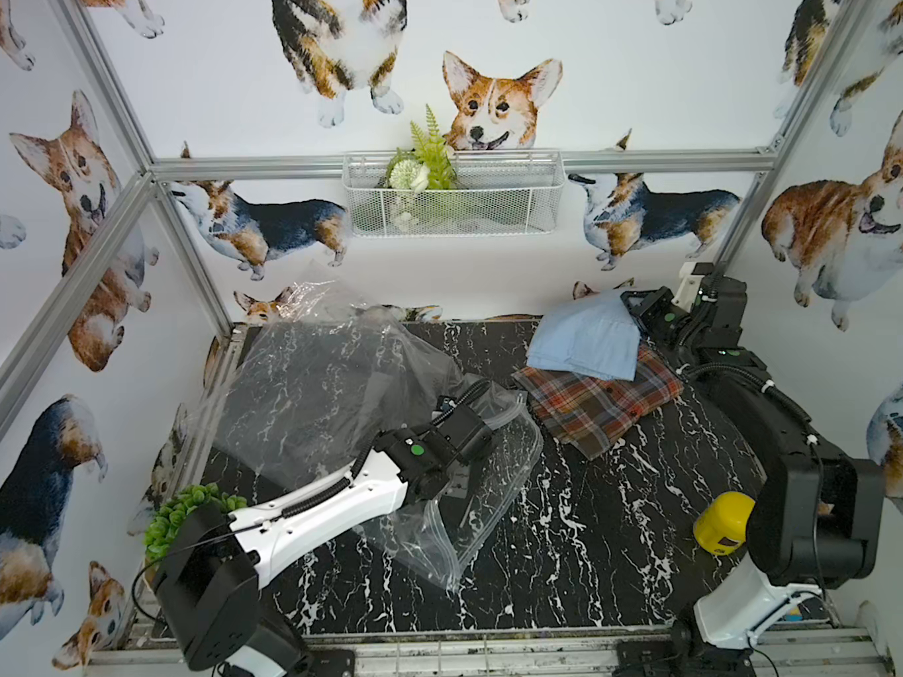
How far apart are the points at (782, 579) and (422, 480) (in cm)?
37.8
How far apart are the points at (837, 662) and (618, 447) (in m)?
0.461
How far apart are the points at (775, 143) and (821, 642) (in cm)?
87.5
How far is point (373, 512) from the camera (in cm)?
53.8
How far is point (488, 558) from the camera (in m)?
0.872
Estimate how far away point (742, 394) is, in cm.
60.1
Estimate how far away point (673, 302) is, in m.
0.797
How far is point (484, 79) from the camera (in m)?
0.854
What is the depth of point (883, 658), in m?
0.766
